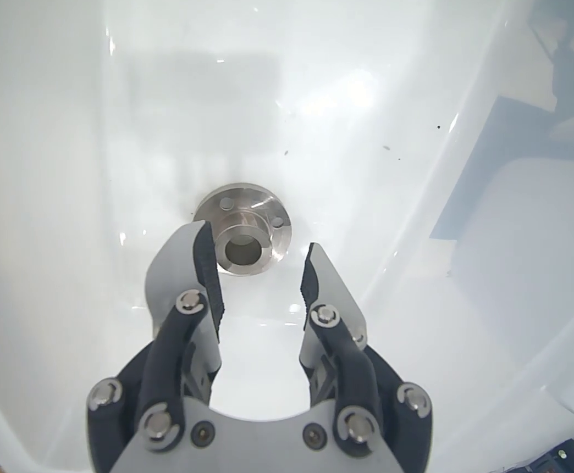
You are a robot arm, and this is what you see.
The depth of the flange located at (246, 215) is 13.4cm.
Along the camera's viewing axis, point (158, 360) is 6.6cm out.
Of point (125, 250) and point (164, 329), the one in front from the camera's view is point (164, 329).
Measured from the camera, the closer of point (219, 243) and point (443, 282) is point (219, 243).
From the lens, point (505, 162) is about 16.5cm away.
